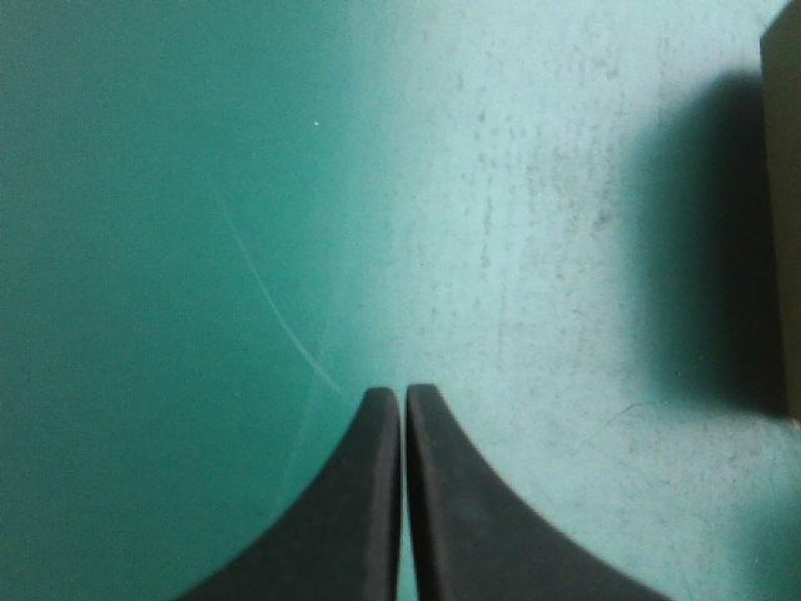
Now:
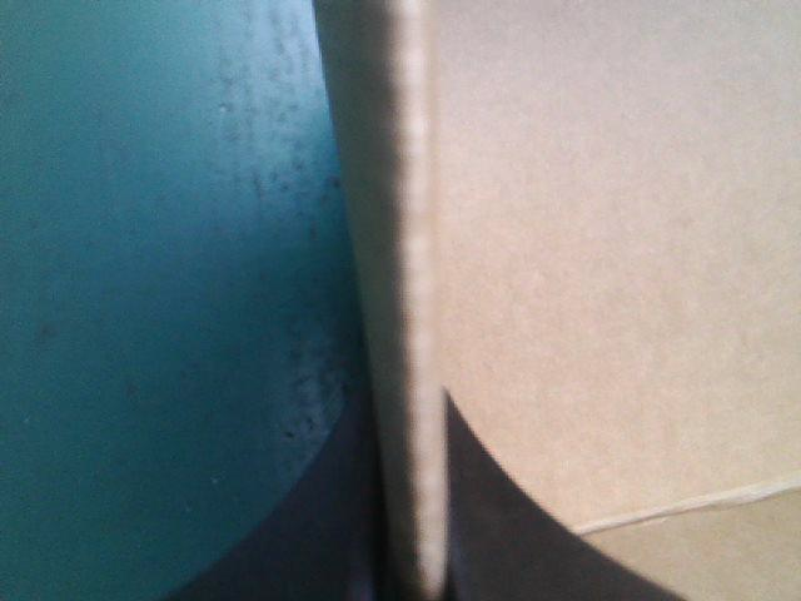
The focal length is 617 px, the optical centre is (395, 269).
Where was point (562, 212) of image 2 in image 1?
out of view
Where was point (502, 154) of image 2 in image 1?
out of view
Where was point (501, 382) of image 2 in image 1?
out of view
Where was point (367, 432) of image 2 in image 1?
on the gripper
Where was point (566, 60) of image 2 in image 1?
out of view
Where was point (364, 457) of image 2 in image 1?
on the gripper
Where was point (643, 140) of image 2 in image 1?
out of view
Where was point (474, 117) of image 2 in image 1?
out of view
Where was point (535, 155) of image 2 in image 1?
out of view
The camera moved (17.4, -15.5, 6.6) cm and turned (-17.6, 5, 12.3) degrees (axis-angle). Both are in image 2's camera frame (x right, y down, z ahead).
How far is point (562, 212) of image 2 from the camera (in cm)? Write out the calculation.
Match in image 1: out of view, so can't triangulate
Depth by eye ≈ 22.4 cm
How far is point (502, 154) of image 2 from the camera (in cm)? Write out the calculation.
Match in image 1: out of view, so can't triangulate
Depth by eye ≈ 21.8 cm
